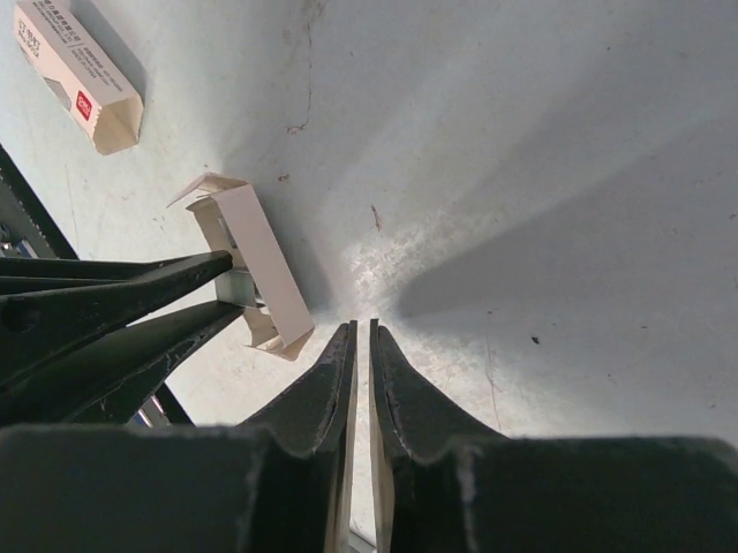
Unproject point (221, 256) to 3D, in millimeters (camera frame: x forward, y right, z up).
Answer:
(173, -51, 7)

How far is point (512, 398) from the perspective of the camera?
13.7cm

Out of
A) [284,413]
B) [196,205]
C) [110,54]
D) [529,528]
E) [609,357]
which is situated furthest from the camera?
[110,54]

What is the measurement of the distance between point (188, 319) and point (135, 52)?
10.1 cm

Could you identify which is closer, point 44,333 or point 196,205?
point 44,333

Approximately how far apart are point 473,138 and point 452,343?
0.059 metres

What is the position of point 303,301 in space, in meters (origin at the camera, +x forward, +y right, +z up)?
(0.181, -0.024, -0.009)

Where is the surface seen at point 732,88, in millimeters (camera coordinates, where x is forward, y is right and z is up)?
(79, 58, 30)

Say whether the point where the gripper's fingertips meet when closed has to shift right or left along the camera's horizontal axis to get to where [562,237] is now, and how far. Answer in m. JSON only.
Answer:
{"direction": "right", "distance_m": 0.044}

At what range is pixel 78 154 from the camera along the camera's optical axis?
254mm

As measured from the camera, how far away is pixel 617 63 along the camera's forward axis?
0.087m

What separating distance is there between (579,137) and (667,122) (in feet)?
0.050

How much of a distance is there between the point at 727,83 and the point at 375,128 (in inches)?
2.91

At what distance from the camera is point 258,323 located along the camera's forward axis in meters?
0.183

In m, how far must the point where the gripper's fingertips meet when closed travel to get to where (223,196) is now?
0.061

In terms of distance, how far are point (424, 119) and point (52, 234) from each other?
0.335 m

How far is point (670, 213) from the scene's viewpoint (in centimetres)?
9.2

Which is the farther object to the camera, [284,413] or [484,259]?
[484,259]

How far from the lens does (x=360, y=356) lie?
6.19 inches

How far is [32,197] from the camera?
0.352 meters

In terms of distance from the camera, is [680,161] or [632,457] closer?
[632,457]

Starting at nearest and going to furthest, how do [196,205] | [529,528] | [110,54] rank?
[529,528] → [196,205] → [110,54]

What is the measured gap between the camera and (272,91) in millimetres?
145

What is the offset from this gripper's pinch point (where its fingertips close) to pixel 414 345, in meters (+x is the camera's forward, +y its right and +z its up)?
(0.004, 0.016, -0.004)

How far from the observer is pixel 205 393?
0.940 feet

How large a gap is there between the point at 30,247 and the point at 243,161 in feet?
1.018

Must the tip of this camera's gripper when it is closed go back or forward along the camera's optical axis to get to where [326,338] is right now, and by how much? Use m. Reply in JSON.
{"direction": "forward", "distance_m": 0.032}
